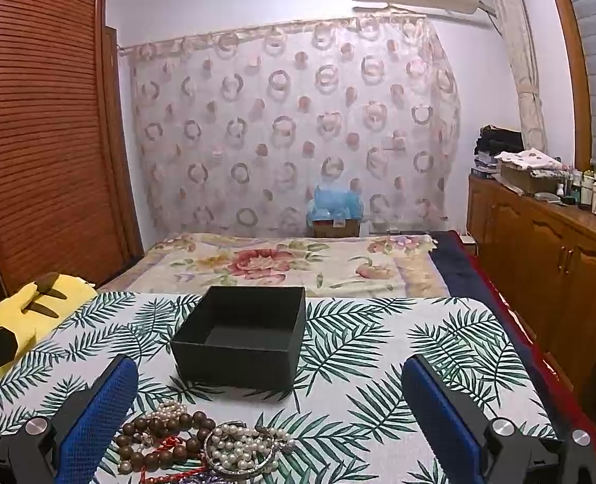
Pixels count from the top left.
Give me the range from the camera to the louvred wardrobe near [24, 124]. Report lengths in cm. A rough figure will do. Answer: 74 cm
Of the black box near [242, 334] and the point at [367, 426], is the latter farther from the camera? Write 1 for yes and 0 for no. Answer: 0
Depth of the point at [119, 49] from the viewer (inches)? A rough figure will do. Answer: 76 in
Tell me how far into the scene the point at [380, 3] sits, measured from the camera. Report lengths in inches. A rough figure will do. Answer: 69 in
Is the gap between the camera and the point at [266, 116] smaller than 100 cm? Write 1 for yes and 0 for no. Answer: 0
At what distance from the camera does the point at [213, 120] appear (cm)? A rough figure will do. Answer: 210 cm
